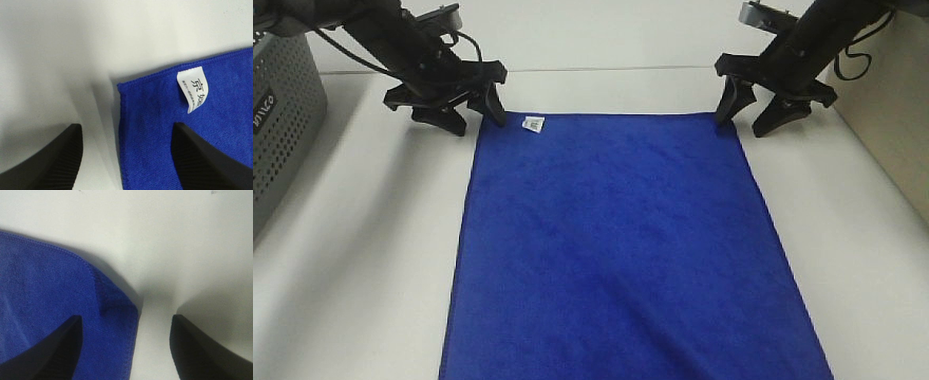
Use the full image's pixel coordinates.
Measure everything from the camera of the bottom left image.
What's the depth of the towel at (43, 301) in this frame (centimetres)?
16.6 centimetres from the camera.
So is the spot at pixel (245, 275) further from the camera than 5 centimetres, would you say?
Yes
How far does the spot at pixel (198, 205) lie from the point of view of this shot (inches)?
The camera is 4.3 inches from the spot at pixel (198, 205).
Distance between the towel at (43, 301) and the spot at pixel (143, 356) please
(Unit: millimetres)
~92 millimetres
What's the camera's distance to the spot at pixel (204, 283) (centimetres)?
Roughly 11.7 centimetres.
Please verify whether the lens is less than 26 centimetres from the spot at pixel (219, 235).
Yes
